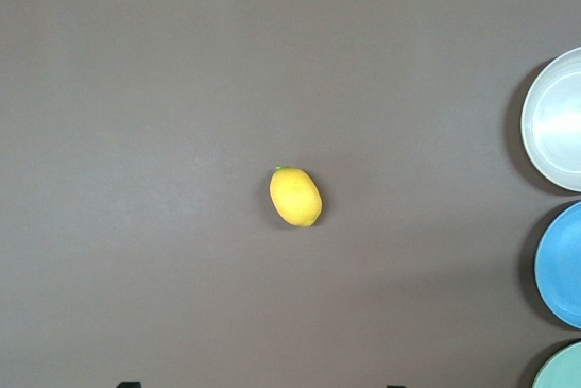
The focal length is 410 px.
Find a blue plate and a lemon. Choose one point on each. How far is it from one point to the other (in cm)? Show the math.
Blue plate: at (580, 262), depth: about 59.7 cm
Lemon: at (294, 195), depth: about 55.4 cm
Gap in the image plane: about 42.8 cm
Depth gap = 59.7 - 55.4 = 4.3 cm
Distance = sqrt(gap in the image plane^2 + depth gap^2) = sqrt(42.8^2 + 4.3^2) = 43.0 cm
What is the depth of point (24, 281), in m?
0.623
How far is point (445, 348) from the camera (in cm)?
62.2
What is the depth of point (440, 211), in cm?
60.3
